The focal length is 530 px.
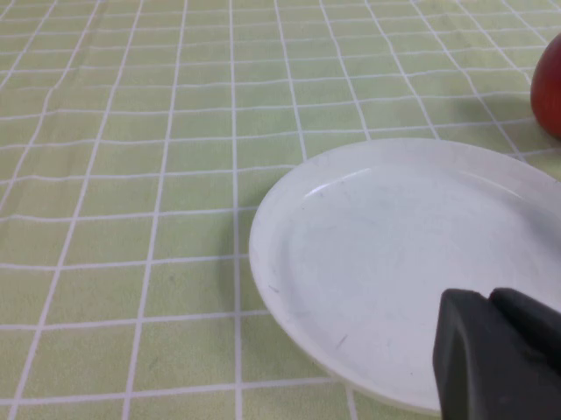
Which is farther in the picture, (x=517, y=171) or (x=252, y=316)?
(x=517, y=171)

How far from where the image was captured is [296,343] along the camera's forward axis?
0.798 feet

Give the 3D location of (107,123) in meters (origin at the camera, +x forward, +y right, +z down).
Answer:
(0.400, -0.128, -0.070)

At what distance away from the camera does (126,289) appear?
28.0cm

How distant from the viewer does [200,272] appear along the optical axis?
28.7 centimetres

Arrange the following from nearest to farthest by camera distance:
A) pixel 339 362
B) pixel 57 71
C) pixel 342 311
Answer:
pixel 339 362
pixel 342 311
pixel 57 71

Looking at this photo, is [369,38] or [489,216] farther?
[369,38]

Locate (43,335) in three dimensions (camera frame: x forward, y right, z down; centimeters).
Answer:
(25.9, -11.4, 5.8)

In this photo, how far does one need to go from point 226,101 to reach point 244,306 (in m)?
0.209

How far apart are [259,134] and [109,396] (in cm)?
21.5

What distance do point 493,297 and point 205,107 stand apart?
0.340 m

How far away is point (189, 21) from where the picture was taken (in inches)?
21.31

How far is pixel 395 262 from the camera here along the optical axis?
285 mm

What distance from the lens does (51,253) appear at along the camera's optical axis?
0.301 meters

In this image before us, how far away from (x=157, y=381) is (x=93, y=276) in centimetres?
7.7

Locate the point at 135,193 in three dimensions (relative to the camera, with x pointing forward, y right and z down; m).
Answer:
(0.338, -0.090, -0.015)

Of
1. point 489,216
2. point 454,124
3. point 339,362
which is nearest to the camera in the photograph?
point 339,362

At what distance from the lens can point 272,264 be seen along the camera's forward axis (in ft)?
0.926

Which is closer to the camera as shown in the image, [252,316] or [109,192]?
[252,316]

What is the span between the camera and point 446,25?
0.518 metres

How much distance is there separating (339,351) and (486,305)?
15.1 cm

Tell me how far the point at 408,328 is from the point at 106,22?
452mm

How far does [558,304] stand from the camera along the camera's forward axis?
0.262 meters
